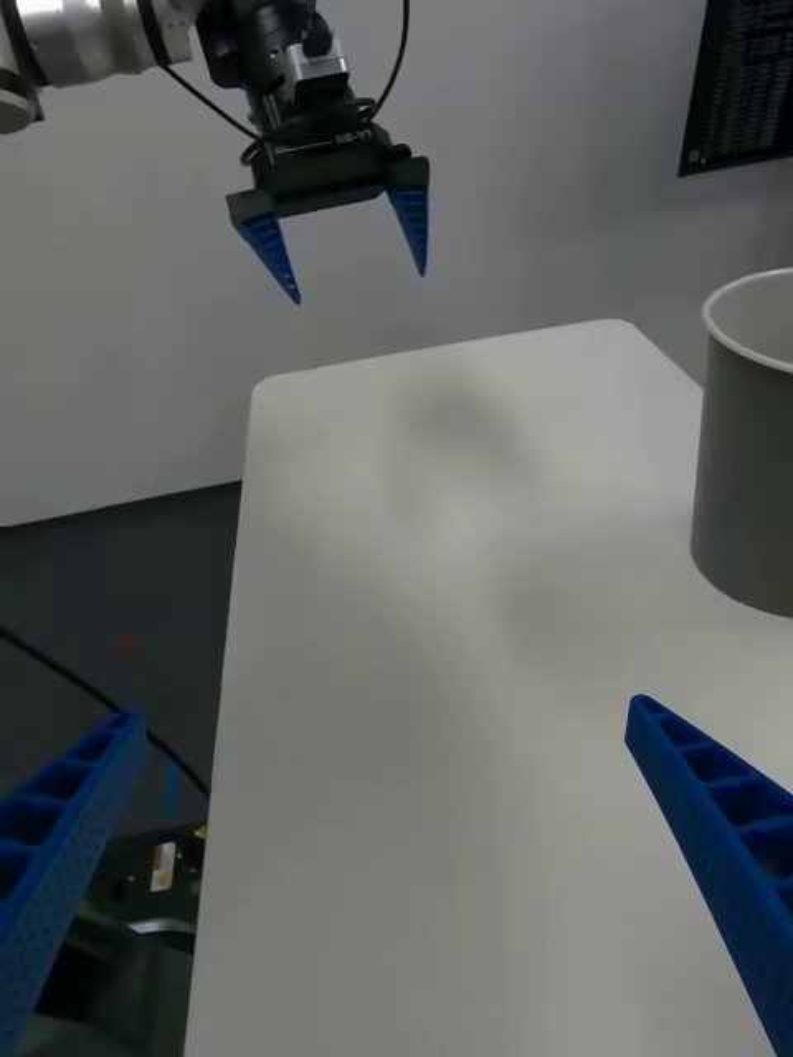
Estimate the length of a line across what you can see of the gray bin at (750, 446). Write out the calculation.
Physical size ≈ 26.6 cm
Edge pixels: (741, 279), (741, 601)
Apparent size = 601 − 279 = 322 px
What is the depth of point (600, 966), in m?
0.367
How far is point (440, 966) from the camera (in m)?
0.376
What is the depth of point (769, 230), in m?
1.908
